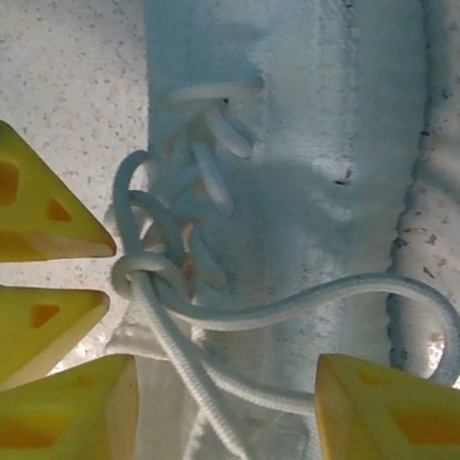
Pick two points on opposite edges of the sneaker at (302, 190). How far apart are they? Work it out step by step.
Actual size ~ 8.3 cm
Edge pixels: (114, 190), (406, 190)
Size in the image = 406 - 114 = 292 px
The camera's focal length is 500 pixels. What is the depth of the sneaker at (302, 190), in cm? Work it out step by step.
Depth = focal length * actual size / size in the image = 500 * 8.3 / 292 = 14.2 cm
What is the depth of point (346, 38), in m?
0.130
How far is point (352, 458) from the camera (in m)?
0.070
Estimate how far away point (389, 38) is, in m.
0.131
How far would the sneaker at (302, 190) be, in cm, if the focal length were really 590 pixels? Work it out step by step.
Depth = focal length * actual size / size in the image = 590 * 8.3 / 292 = 16.8 cm
